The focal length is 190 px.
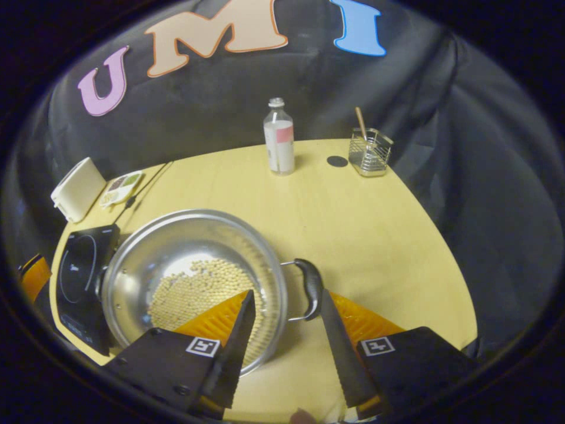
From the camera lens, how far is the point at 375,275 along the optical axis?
0.248 metres

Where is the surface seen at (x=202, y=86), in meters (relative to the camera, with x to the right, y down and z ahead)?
(-0.219, -0.380, 0.365)

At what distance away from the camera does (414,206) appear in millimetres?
338

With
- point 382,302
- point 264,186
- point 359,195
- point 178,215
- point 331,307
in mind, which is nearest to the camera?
point 331,307

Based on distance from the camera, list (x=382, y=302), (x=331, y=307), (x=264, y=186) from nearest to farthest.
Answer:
(x=331, y=307) → (x=382, y=302) → (x=264, y=186)

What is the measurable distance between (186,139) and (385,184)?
582 mm

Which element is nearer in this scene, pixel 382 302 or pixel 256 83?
pixel 382 302

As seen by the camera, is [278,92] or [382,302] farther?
[278,92]

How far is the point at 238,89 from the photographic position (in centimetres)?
39.7

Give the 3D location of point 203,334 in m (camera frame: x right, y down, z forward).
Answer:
(-0.042, 0.072, 0.073)

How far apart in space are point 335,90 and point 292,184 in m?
0.346

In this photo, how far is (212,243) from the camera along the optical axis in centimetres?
27.8

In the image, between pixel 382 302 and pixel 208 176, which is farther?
pixel 208 176

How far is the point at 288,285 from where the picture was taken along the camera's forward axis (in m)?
0.253

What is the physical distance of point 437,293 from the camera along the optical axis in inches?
7.92

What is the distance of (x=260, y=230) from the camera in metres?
0.330

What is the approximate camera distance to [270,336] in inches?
5.66

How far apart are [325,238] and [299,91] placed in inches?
17.47

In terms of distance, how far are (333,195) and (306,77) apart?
376 mm

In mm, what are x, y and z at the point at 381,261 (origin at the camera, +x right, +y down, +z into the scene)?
(158, 89, 263)

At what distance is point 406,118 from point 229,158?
2.028 ft

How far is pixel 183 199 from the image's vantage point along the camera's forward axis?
16.05 inches

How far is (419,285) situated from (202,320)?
30.2cm
